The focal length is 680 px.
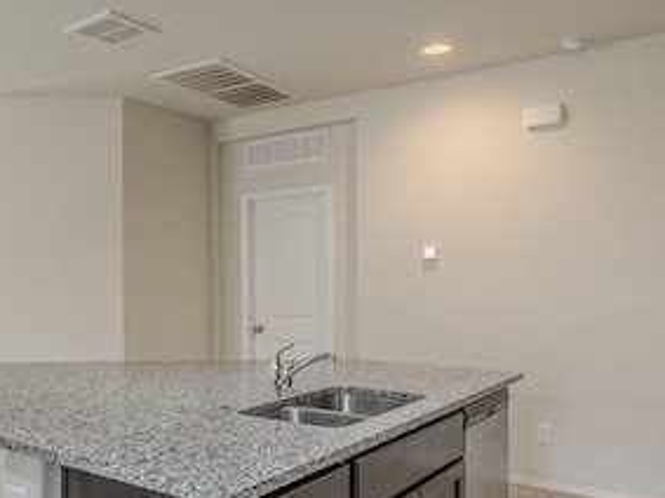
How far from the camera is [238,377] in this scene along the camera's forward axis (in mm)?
2908

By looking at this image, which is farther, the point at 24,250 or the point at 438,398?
the point at 24,250

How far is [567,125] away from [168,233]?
283cm

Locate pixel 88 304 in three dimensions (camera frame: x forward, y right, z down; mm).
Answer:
(4785, -1805, 409)

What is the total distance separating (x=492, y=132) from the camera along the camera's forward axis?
15.7 ft

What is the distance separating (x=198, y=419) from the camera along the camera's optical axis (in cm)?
196

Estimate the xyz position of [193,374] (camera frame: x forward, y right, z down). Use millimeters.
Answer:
(2930, -615, 554)

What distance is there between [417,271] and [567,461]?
148 centimetres

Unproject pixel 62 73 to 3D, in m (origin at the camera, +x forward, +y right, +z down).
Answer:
(4.26, -1.77, -1.16)

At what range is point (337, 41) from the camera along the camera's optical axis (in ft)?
13.3

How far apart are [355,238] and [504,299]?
1121 millimetres

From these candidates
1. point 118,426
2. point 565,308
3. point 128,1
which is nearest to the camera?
point 118,426

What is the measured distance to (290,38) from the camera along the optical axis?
3943 millimetres

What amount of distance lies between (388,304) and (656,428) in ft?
5.56

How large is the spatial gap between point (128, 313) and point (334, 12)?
2.57 metres

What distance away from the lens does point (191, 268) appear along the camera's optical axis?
5.55m

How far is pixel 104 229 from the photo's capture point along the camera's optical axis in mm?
4820

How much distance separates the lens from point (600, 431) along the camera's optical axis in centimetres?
446

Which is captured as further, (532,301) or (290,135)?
(290,135)

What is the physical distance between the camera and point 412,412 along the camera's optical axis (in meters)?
2.26

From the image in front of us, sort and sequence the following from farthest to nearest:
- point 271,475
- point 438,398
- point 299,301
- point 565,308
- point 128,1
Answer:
point 299,301, point 565,308, point 128,1, point 438,398, point 271,475

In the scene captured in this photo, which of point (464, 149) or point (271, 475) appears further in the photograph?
point (464, 149)

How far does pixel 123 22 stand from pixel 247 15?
2.12 ft
